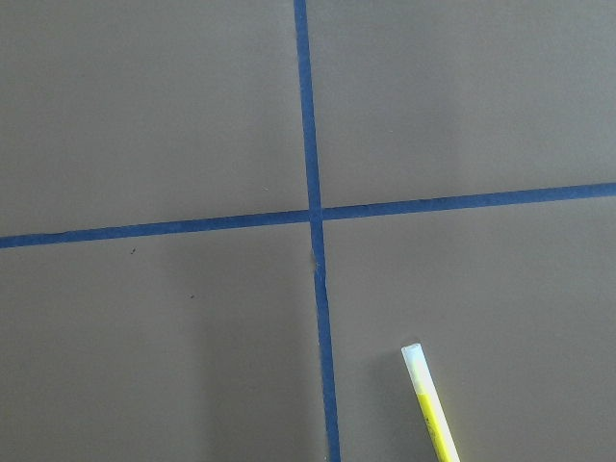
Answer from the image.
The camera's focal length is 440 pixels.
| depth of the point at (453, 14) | 35.9 cm |
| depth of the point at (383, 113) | 36.3 cm |
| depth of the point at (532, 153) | 35.1 cm |
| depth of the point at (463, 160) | 35.6 cm |
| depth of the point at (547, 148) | 35.0 cm |
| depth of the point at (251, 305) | 37.1 cm |
